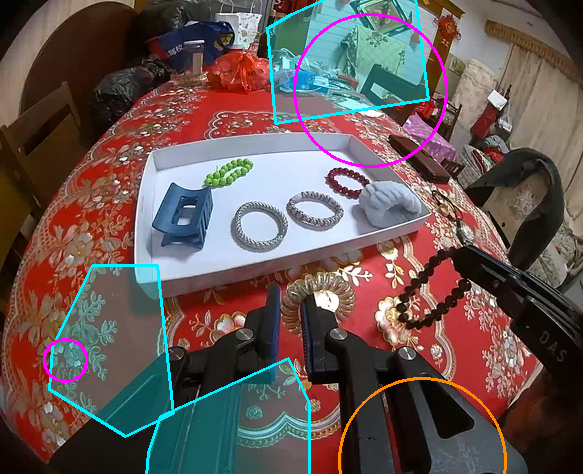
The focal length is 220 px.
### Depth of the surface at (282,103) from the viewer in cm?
Roughly 52.7 cm from the viewpoint.

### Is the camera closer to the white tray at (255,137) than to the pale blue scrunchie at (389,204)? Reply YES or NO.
NO.

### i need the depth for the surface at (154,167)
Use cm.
Around 26.4 cm.

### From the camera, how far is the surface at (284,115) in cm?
It's roughly 46.5 cm from the lens.

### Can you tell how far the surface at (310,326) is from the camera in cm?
The camera is 8.6 cm from the surface at (310,326).

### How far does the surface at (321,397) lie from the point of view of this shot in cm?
Looks like 14.1 cm.

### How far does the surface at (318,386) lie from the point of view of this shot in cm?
14.7 cm or so.

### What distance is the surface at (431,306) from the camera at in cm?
Somewhere near 20.4 cm.

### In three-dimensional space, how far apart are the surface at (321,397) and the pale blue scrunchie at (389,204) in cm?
I'd say 20.7 cm.

